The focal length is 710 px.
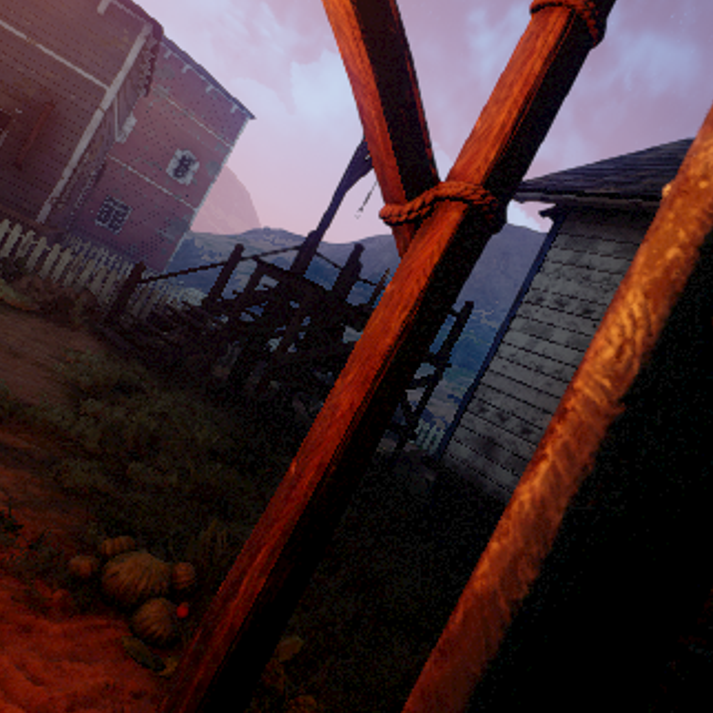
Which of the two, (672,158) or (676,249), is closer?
(676,249)

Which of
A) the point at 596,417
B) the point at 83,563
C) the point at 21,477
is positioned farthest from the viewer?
the point at 21,477

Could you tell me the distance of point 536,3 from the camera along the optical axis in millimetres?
2031

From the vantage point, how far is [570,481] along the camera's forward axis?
63 centimetres

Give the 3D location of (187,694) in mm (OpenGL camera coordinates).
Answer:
(-428, -899, -1951)

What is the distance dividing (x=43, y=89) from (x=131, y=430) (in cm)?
1606

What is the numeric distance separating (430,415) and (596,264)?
76.1 ft

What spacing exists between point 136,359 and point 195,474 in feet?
18.3

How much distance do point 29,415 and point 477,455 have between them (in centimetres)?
513

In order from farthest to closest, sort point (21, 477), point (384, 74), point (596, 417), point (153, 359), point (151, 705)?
point (153, 359) > point (21, 477) > point (151, 705) > point (384, 74) > point (596, 417)

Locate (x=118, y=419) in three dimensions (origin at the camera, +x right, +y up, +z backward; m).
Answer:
(-2.30, -0.65, -7.67)

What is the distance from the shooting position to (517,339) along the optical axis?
370 inches

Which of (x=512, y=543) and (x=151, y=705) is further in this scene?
(x=151, y=705)

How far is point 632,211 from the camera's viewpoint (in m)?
8.64

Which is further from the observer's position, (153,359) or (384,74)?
(153,359)

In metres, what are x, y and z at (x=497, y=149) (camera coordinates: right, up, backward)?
(0.41, 0.58, -1.96)

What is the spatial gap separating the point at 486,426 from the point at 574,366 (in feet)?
4.94

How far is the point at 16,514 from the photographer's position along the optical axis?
4444mm

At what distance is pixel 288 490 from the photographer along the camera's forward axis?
2.02 m

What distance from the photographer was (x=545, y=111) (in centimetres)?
200

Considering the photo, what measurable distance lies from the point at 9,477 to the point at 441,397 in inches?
1384

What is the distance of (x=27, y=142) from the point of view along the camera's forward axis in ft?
64.6

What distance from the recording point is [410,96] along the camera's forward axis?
198 cm
